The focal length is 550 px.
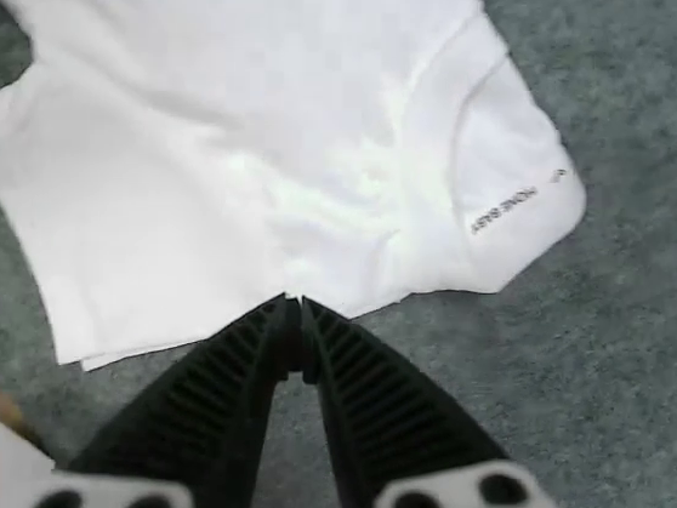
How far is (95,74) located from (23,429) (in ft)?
0.53

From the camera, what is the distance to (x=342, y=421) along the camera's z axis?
9.3cm

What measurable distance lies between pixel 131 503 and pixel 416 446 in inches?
1.64

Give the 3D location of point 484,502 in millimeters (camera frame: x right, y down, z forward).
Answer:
(19, 33, 74)

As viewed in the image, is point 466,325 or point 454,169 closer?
point 454,169

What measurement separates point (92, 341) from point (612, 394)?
0.24 meters

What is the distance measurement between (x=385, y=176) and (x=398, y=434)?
0.14 meters

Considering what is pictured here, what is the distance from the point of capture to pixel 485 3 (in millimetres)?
200

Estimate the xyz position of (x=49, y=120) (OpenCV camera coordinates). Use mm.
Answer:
(-106, -49, 200)

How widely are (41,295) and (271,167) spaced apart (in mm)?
108

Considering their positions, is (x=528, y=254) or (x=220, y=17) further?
(x=528, y=254)

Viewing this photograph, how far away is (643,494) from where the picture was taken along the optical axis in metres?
0.31

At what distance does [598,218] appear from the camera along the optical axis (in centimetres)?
23.8

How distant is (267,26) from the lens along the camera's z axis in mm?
195

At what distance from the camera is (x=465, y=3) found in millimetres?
199

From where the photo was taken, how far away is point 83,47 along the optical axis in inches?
7.54

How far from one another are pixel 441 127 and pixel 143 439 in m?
0.17

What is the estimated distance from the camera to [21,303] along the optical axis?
0.23 m

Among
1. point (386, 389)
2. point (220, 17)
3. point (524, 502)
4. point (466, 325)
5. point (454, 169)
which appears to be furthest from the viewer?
point (466, 325)

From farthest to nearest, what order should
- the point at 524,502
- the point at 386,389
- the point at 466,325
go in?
the point at 466,325
the point at 386,389
the point at 524,502

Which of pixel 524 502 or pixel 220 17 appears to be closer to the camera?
pixel 524 502

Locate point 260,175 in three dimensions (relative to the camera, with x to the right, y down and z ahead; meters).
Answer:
(-0.031, -0.031, 0.215)

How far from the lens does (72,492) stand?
0.07 meters
